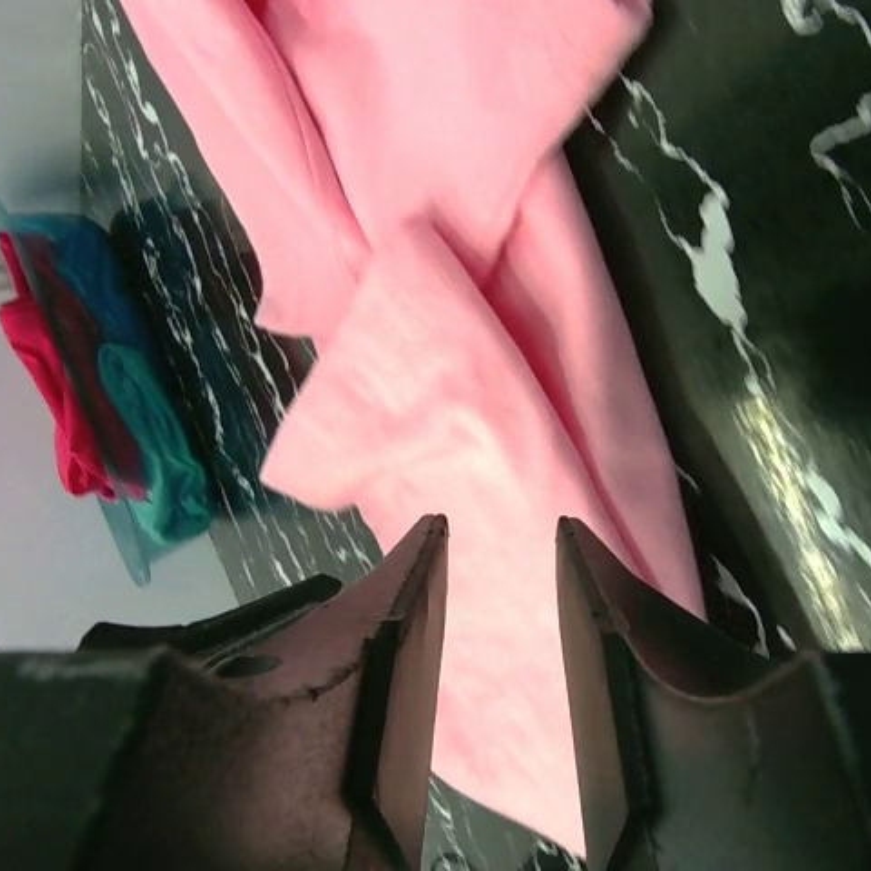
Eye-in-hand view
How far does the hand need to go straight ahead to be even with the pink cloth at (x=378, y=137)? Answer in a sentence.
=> Moving straight along its axis, the tool tip reaches the level of the pink cloth at (x=378, y=137) after 13.1 cm.
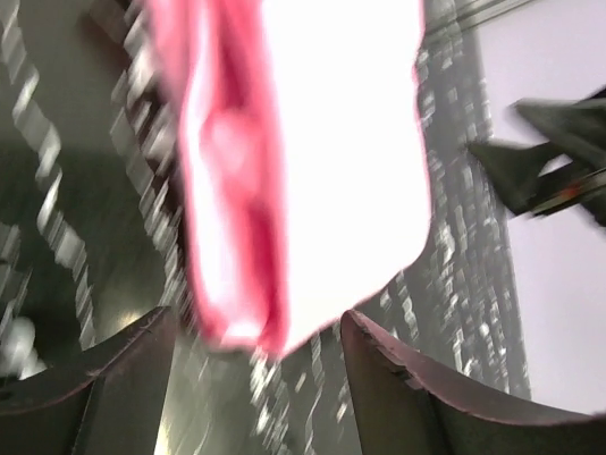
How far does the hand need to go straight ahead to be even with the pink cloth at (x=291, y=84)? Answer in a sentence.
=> Moving straight along its axis, the tool tip reaches the level of the pink cloth at (x=291, y=84) after 11.1 cm.
